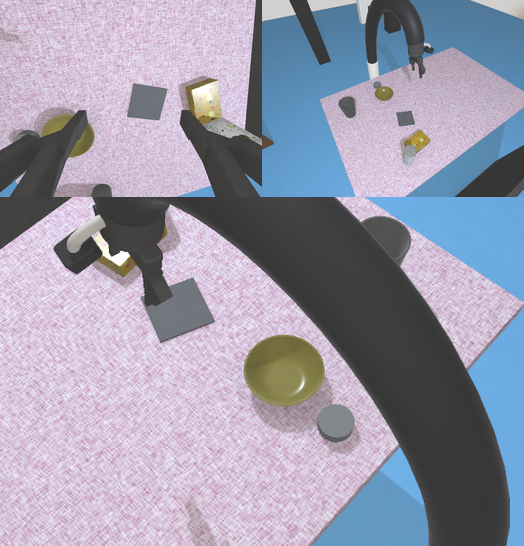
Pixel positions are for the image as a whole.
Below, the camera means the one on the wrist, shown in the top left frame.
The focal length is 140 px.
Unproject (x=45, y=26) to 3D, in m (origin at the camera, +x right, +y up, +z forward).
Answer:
(-0.182, 0.153, 0.297)

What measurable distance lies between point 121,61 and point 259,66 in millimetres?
590

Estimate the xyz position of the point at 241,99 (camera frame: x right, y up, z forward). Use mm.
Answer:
(345, -2, 436)

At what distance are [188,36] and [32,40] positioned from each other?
361 mm

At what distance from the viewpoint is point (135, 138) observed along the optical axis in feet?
1.369

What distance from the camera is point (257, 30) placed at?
540mm

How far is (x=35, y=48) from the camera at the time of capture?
30.6 centimetres

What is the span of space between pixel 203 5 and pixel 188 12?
4.1cm

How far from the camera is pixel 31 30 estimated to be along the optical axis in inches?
11.62

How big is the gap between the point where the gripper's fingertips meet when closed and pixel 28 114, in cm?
34.8

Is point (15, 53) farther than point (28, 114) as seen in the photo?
No

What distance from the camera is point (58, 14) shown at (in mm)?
294

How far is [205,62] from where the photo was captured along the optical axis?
380 mm

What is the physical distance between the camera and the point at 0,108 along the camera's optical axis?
0.332 m

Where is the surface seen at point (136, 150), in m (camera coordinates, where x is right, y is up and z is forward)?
(0.018, -0.162, 0.432)

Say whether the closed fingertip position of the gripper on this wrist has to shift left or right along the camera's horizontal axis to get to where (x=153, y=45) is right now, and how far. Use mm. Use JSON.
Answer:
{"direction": "right", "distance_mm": 53}

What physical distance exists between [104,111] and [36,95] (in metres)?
0.166

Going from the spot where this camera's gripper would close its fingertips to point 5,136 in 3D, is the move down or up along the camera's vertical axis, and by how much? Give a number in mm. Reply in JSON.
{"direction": "down", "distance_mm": 81}

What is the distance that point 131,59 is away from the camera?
0.346 metres

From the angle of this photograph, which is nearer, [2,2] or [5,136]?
[2,2]

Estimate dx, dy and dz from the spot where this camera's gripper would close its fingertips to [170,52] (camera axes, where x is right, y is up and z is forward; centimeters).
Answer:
(10.0, 13.2, 24.4)

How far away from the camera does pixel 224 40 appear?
1.213 ft

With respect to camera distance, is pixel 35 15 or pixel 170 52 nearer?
pixel 35 15

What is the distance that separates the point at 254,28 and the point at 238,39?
0.948ft

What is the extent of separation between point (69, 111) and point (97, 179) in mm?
240
